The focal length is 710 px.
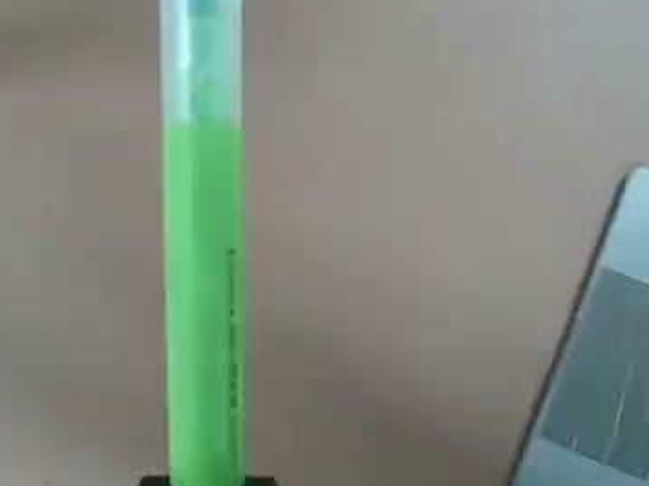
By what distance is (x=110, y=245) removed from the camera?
0.53 metres

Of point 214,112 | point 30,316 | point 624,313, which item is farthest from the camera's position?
point 624,313

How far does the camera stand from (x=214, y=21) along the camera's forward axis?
0.13 metres

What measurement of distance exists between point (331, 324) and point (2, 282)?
25.2 centimetres

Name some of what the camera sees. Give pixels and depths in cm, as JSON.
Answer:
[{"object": "pen", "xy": [205, 278], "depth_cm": 13.4}]

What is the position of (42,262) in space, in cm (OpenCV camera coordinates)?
(-21.4, 1.4, 52.1)

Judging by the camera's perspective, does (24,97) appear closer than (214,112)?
No

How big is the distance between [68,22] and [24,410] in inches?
11.98

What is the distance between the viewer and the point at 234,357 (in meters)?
0.14

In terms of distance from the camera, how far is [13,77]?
1.777ft

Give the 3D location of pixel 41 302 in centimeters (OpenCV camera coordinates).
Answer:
(-21.4, 4.5, 51.6)

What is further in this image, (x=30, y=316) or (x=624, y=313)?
(x=624, y=313)

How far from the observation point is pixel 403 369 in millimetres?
533

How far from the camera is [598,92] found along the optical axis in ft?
1.91

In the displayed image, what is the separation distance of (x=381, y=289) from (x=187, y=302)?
1.358 ft

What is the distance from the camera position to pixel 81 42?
0.55 metres

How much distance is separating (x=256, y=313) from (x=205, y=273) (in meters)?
0.40

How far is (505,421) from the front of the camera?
0.53 m
